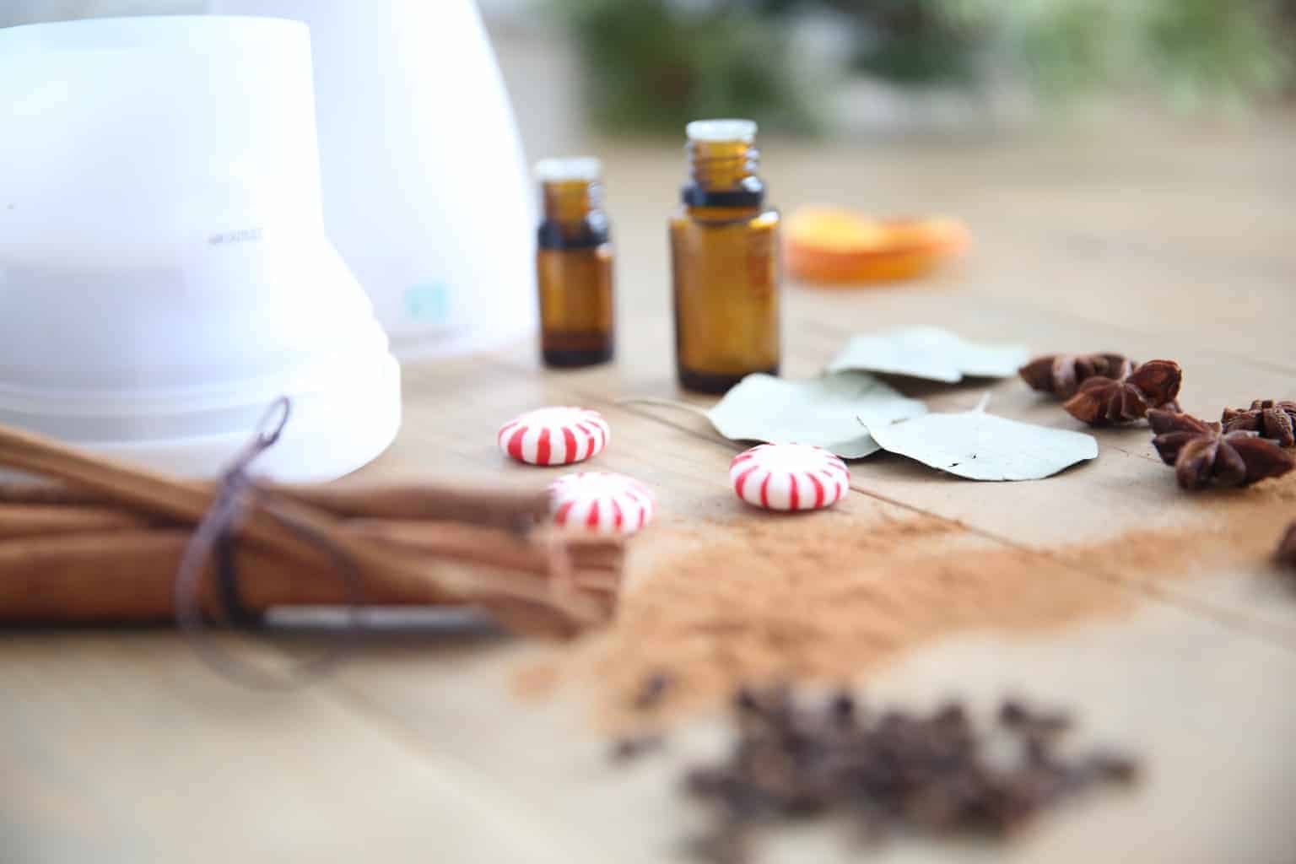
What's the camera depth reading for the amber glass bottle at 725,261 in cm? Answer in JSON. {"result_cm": 44.7}
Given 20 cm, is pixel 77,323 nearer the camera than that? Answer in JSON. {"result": false}
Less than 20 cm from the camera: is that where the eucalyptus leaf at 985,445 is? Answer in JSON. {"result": false}
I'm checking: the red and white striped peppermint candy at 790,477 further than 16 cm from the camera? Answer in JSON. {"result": true}
